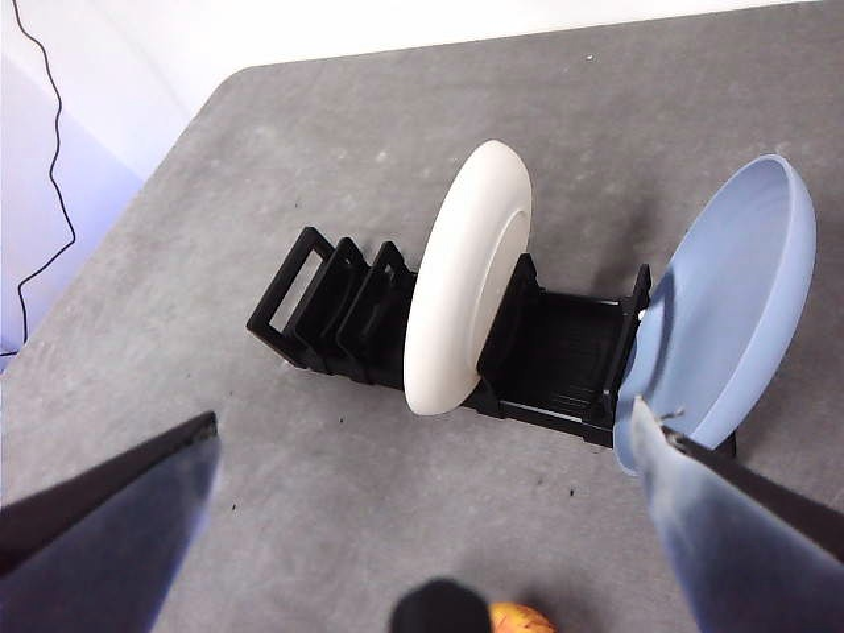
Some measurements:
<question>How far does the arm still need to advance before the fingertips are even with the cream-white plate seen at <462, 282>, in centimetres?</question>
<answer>~20.6 centimetres</answer>
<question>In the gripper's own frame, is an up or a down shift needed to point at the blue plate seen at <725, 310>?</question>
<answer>down</answer>
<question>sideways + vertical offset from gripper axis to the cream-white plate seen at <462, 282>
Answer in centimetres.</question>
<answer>1.7 centimetres right, 3.3 centimetres down</answer>
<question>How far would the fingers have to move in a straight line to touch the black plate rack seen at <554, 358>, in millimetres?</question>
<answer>~363 millimetres</answer>
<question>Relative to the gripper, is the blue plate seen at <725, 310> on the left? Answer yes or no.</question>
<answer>no</answer>
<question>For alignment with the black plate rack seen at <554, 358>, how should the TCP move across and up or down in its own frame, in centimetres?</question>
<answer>10.0 centimetres right, 13.5 centimetres down</answer>
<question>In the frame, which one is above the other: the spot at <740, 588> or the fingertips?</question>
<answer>the fingertips</answer>
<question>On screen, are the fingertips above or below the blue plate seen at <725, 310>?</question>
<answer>below</answer>
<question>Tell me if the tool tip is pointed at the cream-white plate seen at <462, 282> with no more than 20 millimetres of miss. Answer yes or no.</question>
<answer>no</answer>
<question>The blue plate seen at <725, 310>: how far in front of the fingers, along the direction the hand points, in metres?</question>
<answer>~0.224 metres</answer>
